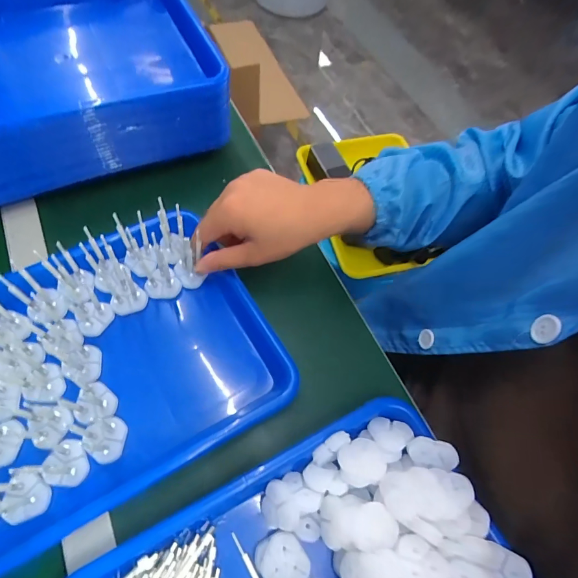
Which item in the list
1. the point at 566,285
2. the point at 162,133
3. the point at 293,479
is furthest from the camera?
the point at 162,133

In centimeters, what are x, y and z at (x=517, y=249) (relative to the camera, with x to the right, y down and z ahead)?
(16.4, -2.8, 28.8)

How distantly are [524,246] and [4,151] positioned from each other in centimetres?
47.3

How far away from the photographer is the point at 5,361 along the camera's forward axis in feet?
0.980

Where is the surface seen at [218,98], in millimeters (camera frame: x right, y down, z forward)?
(-84, -216, 415)

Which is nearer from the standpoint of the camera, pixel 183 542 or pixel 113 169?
pixel 183 542

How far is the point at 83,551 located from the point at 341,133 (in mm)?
1867

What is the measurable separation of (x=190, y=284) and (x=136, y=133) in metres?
0.181

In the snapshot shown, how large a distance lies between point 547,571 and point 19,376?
48.2 centimetres

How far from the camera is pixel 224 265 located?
1.176ft

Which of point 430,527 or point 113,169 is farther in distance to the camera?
point 113,169

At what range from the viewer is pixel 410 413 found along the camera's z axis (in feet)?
1.108

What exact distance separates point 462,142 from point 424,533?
367 mm

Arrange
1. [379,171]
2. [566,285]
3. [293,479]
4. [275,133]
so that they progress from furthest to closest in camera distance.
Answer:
1. [275,133]
2. [379,171]
3. [293,479]
4. [566,285]

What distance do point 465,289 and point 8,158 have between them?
1.524 feet

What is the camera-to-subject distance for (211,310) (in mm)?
386

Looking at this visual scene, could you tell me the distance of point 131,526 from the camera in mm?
289

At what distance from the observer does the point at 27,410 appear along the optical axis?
0.295 metres

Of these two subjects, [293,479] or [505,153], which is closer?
[293,479]

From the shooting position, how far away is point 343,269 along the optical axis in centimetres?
66.3

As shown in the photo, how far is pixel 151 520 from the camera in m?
0.292

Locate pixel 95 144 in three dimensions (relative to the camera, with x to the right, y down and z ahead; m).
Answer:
(-0.217, -0.160, 0.387)

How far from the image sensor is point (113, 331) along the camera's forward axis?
0.352 meters
